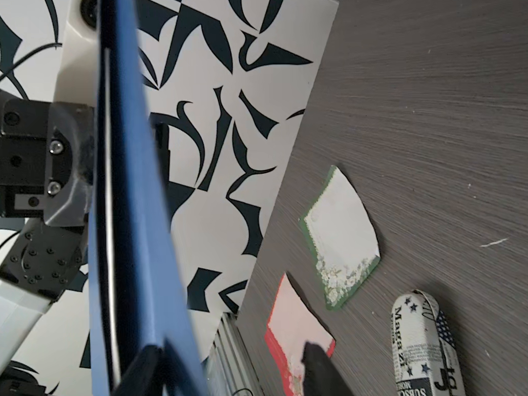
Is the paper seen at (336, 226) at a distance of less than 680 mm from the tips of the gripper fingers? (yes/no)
yes

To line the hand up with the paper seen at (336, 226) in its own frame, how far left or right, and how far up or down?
right 141 mm; down 215 mm

